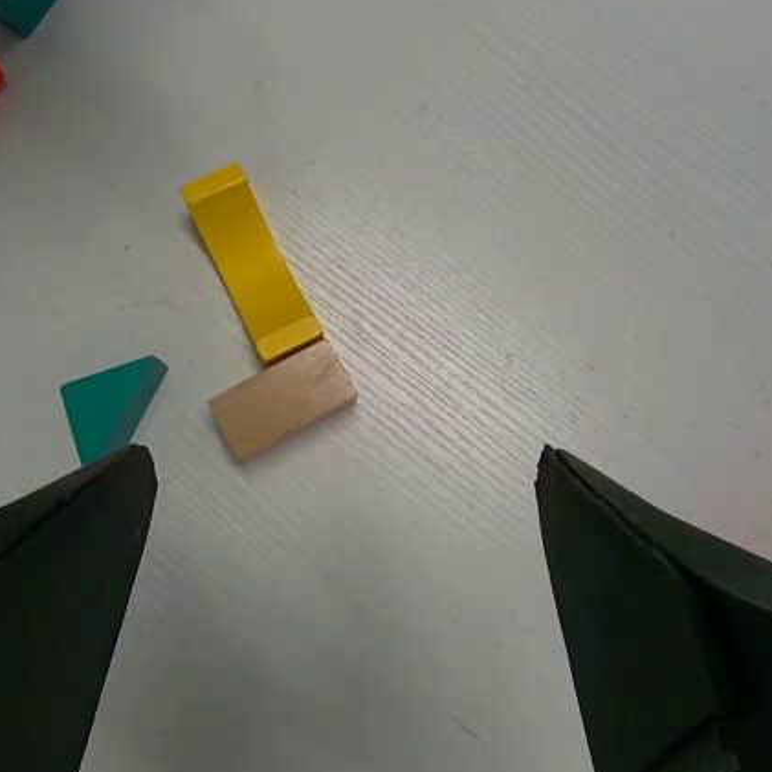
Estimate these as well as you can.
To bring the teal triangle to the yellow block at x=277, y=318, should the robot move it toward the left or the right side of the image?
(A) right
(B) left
(A) right

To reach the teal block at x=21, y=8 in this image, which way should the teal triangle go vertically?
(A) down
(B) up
(B) up

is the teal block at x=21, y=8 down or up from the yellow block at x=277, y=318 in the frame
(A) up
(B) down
(A) up

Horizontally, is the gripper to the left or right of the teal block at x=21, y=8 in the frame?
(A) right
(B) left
(A) right

